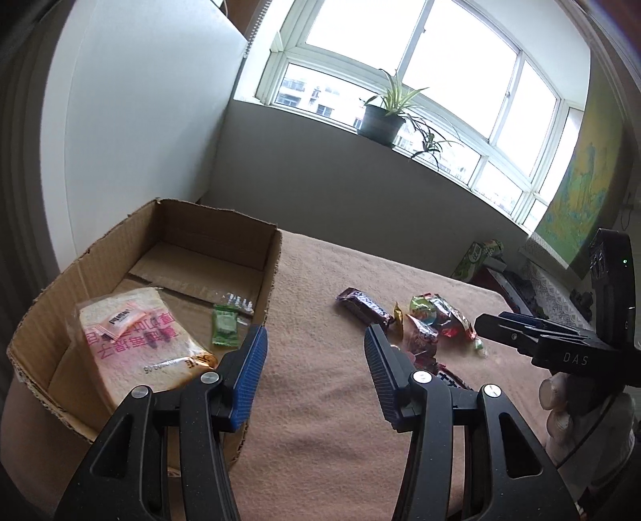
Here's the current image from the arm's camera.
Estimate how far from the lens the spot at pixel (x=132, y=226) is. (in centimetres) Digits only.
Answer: 20.6
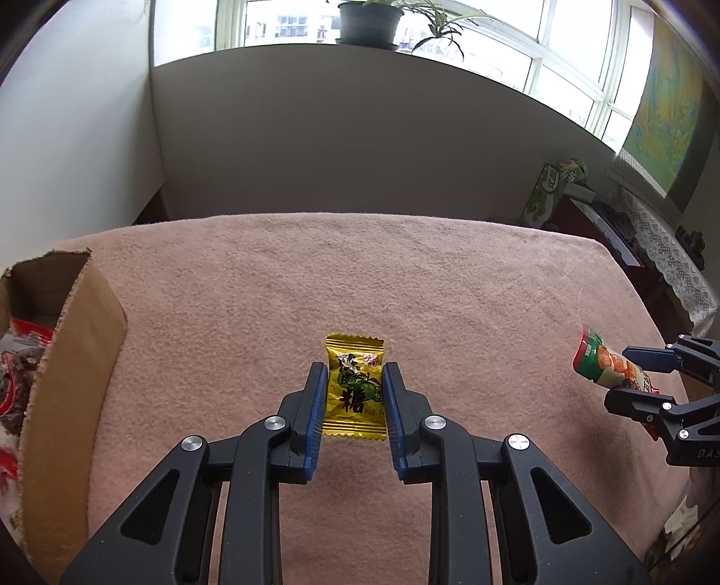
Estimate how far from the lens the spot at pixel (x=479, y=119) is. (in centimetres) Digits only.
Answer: 54.5
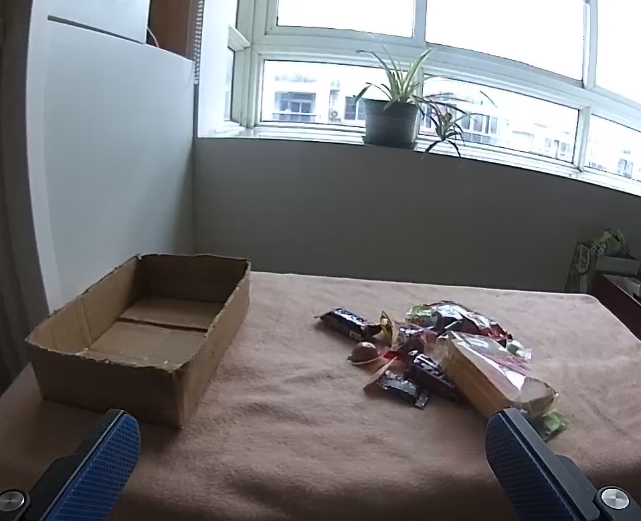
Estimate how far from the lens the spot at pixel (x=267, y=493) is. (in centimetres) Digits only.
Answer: 25.5
